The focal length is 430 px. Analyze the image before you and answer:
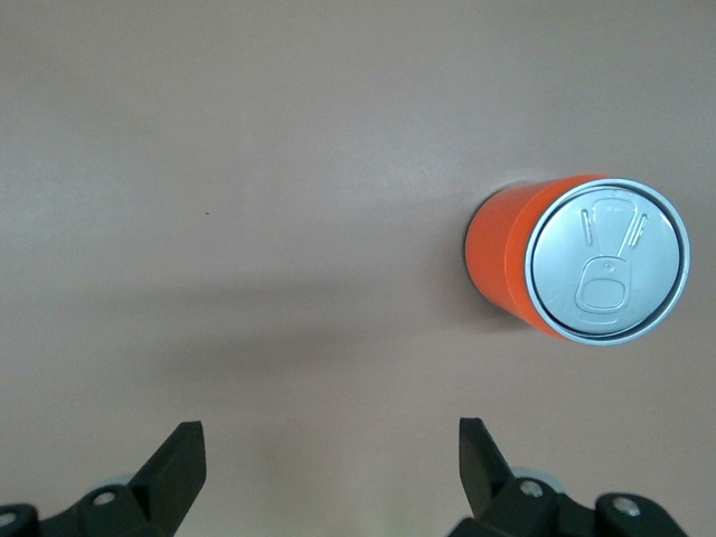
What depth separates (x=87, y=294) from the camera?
0.63 meters

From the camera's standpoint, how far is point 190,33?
0.58 m

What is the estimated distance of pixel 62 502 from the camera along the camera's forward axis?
2.199 ft

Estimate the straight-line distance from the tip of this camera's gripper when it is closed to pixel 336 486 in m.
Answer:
0.58

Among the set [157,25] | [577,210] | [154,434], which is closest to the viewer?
[577,210]

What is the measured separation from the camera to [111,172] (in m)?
0.61

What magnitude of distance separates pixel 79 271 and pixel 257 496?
43.3 cm

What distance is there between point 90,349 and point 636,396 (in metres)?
0.83

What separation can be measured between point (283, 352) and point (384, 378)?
0.15m

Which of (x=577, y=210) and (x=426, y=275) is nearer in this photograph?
(x=577, y=210)

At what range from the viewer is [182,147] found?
60.2 centimetres

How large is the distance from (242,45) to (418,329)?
468 mm

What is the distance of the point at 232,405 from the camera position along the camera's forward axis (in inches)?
25.66

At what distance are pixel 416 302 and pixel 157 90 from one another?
469 mm

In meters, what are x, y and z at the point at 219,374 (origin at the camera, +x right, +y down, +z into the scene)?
(-0.211, 0.155, 0.645)

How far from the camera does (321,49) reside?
587 mm

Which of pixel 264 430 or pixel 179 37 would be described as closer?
pixel 179 37

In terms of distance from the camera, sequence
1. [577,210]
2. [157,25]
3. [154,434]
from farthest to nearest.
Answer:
1. [154,434]
2. [157,25]
3. [577,210]

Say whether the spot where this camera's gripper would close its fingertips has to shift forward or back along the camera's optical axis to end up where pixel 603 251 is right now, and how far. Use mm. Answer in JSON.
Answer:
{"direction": "forward", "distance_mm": 257}

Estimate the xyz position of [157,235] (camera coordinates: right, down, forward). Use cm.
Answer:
(-29.2, -5.0, 61.8)

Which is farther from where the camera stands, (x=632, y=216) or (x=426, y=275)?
(x=426, y=275)

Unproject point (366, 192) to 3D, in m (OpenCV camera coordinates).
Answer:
(0.008, -0.109, 0.613)

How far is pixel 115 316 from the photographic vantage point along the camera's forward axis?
2.074 feet

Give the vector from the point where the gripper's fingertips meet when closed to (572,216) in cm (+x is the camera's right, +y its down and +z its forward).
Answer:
(21.5, -11.2, 25.3)

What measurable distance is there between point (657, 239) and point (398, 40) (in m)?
0.41

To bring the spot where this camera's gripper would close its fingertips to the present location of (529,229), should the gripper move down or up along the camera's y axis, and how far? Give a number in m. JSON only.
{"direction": "up", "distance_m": 0.100}

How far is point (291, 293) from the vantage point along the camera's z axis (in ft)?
2.07
